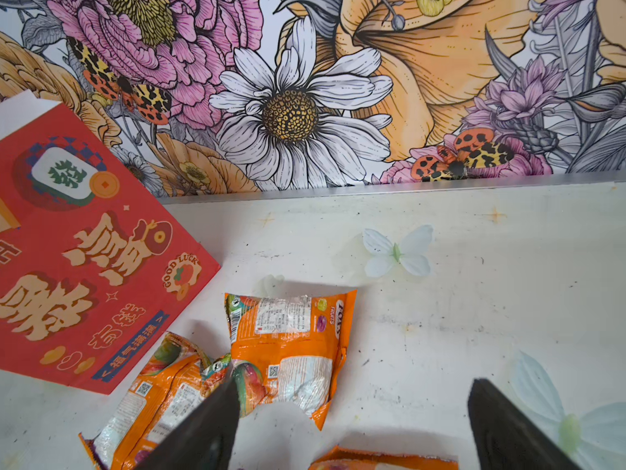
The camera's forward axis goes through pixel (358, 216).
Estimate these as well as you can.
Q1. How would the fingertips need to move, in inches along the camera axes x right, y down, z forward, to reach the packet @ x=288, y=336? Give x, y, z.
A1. (-2.7, 2.0, 8.1)

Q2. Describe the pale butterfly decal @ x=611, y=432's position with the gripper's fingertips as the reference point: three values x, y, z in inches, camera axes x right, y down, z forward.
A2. (8.5, 4.0, 5.3)

